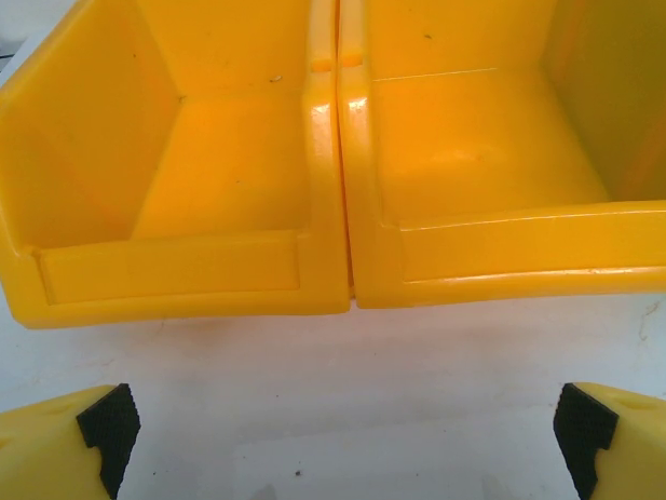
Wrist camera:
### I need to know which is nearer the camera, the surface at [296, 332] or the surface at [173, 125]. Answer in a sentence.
From the camera's viewpoint, the closer of the surface at [296, 332] and the surface at [173, 125] is the surface at [296, 332].

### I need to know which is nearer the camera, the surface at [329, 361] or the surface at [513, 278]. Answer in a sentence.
From the camera's viewpoint, the closer of the surface at [329, 361] and the surface at [513, 278] is the surface at [513, 278].

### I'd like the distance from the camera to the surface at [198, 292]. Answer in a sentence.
The surface at [198, 292] has a depth from the camera of 14 centimetres.

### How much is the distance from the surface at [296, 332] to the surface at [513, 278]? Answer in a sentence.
The estimated distance from the surface at [513, 278] to the surface at [296, 332] is 8 centimetres.

